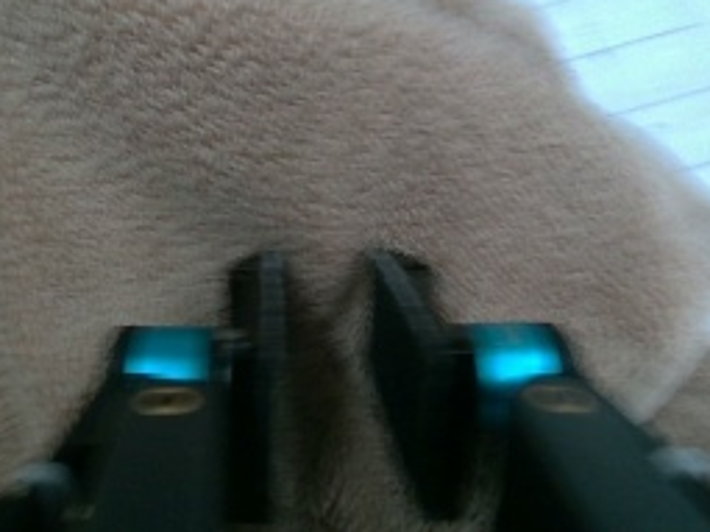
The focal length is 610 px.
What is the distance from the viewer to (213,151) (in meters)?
0.125

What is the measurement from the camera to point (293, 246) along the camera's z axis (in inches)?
4.87

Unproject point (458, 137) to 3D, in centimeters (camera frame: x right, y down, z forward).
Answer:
(2.0, -2.6, 12.9)

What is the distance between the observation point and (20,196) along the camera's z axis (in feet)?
0.415

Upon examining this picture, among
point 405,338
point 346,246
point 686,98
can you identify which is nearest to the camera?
point 405,338

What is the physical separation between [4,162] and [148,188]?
3.6 centimetres

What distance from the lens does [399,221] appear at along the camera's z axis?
12.4cm

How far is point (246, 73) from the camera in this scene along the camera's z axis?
0.411 ft

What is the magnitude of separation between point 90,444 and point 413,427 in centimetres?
4.2

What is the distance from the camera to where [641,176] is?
5.06 inches

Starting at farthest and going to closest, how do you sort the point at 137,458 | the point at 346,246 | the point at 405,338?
the point at 346,246
the point at 405,338
the point at 137,458

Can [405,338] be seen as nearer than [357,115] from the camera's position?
Yes

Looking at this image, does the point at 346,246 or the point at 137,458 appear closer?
the point at 137,458

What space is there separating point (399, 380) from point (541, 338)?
20 mm

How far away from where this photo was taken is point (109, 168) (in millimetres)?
128

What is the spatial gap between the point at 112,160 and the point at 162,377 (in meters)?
0.074

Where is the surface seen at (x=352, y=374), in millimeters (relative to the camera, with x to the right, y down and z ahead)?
(-1, 20, 112)

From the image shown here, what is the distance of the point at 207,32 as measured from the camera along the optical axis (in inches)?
4.89

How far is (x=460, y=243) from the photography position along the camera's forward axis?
0.124m

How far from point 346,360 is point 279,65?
62 mm

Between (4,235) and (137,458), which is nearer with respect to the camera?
(137,458)

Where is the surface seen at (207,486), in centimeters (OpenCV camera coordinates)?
(-1.3, 2.0, 5.2)
